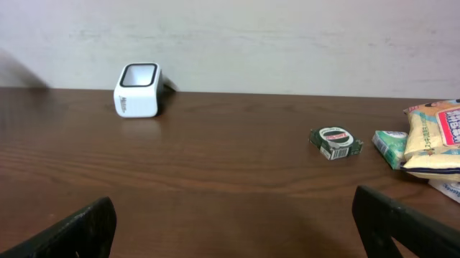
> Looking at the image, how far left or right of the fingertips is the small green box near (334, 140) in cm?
Right: 17.4 centimetres
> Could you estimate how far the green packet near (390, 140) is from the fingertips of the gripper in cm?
38.9 centimetres
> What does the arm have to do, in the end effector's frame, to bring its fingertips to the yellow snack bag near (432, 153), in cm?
Right: 26.8 centimetres, then down: 8.6 centimetres, then forward: 19.3 centimetres
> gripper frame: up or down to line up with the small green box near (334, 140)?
Down
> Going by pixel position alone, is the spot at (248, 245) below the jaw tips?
Yes
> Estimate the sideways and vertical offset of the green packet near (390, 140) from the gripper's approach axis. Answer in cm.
Right: 26.4 centimetres, then down: 10.5 centimetres
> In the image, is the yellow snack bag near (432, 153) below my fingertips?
No
